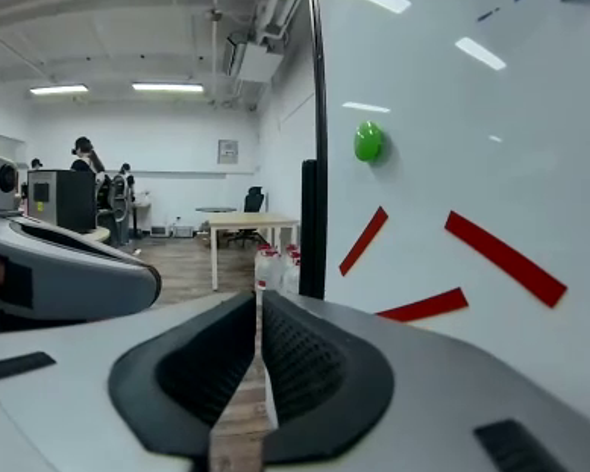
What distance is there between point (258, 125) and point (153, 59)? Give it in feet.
8.7 feet
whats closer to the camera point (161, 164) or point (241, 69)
Point (241, 69)
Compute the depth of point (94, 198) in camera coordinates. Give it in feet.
4.6 feet
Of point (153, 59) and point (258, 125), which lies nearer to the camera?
Point (153, 59)
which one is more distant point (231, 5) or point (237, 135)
Point (237, 135)
